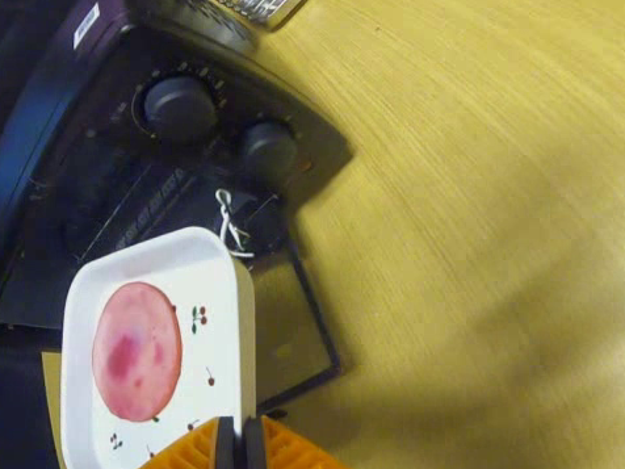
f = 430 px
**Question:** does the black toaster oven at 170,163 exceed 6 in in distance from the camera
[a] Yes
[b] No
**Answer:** a

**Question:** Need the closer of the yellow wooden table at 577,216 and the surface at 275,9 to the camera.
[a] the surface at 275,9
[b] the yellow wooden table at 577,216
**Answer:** b

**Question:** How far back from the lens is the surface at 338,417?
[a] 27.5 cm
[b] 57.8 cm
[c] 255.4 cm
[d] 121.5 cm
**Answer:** a

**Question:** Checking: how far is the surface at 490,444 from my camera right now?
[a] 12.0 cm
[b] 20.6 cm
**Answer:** b

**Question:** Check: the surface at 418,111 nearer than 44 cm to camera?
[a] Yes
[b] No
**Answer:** a

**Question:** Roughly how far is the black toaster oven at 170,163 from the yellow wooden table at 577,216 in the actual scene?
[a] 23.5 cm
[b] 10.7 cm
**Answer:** a

